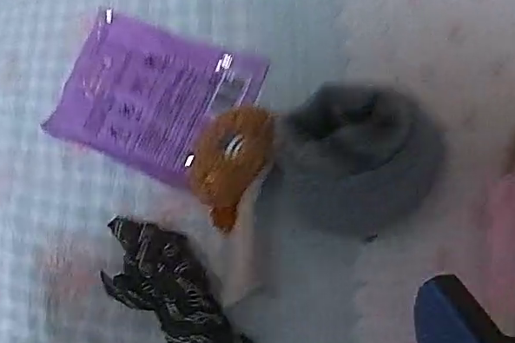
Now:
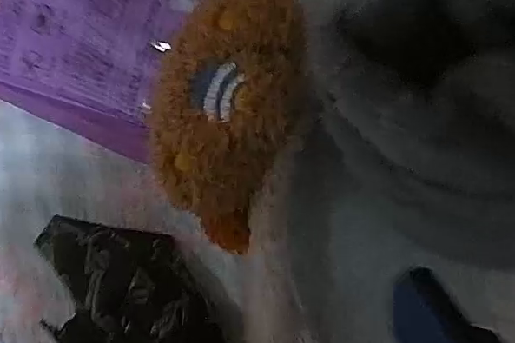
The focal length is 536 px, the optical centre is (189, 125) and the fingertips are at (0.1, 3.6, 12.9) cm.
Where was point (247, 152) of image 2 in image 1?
[242, 173]
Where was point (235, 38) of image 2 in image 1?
[242, 126]
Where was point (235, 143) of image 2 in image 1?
[237, 168]
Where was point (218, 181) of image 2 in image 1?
[226, 187]
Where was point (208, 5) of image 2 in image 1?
[228, 114]
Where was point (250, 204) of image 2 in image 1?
[238, 202]
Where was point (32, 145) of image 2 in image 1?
[104, 179]
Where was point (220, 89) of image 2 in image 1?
[234, 145]
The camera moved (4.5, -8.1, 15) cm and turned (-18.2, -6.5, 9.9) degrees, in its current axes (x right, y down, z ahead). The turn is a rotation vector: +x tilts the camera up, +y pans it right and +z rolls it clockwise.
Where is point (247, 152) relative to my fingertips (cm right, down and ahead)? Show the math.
Same point in image 1: (242, 173)
Lens distortion: small
Without the rotation = (242, 173) rotated by (18.2, 6.5, -9.9) degrees = (299, -16)
Disparity in y = -16 - 152 = -168 px
Pixels from centre = -16 - 125 = -141 px
Depth = (focal length * move down - pixels from centre * move ahead) / disparity = (536 * (-8.1) - (-141) * 15) / (-168) = (-4341.6 - (-2115)) / (-168) = -2226.6 / (-168) = 13.3 cm
Right of the camera = (x - centre x) * depth / focal length = (247 - 189) * 13.3 / 536 = 1.4 cm
Down from the camera = (y - centre y) * depth / focal length = (152 - 125) * 13.3 / 536 = 0.7 cm
Offset = (right, down, depth) - fingertips = (1.4, 0.7, 13.3) - (0.1, 3.6, 12.9) = (1.3, -2.9, 0.4) cm
If I closed now, would that point be between the fingertips? no
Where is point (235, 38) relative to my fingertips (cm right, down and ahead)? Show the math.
Same point in image 1: (242, 126)
Lens distortion: small
Without the rotation = (242, 126) rotated by (18.2, 6.5, -9.9) degrees = (293, -67)
Disparity in y = -67 - 38 = -105 px
Pixels from centre = -67 - 125 = -192 px
Depth = (focal length * move down - pixels from centre * move ahead) / disparity = (536 * (-8.1) - (-192) * 15) / (-105) = (-4341.6 - (-2880)) / (-105) = -1461.6 / (-105) = 13.9 cm
Right of the camera = (x - centre x) * depth / focal length = (235 - 189) * 13.9 / 536 = 1.2 cm
Down from the camera = (y - centre y) * depth / focal length = (38 - 125) * 13.9 / 536 = -2.3 cm
Offset = (right, down, depth) - fingertips = (1.2, -2.3, 13.9) - (0.1, 3.6, 12.9) = (1.1, -5.9, 1.0) cm
If I closed now, would that point be between the fingertips? no
